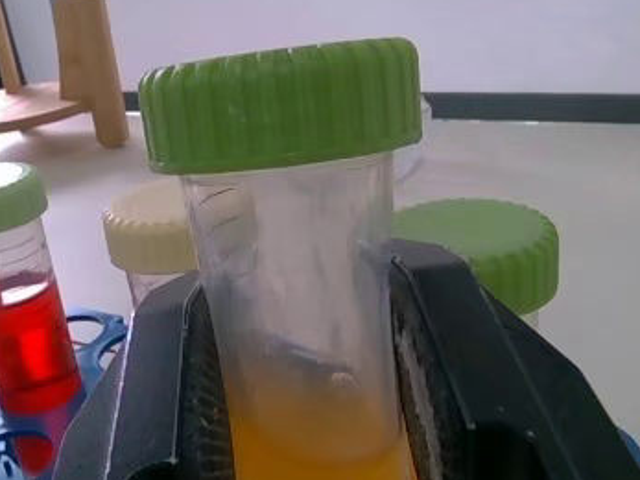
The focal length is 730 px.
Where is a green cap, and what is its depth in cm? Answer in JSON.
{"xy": [284, 108], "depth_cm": 7.5}
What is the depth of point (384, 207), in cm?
8.6
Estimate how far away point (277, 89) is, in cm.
7.5
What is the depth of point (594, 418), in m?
0.066
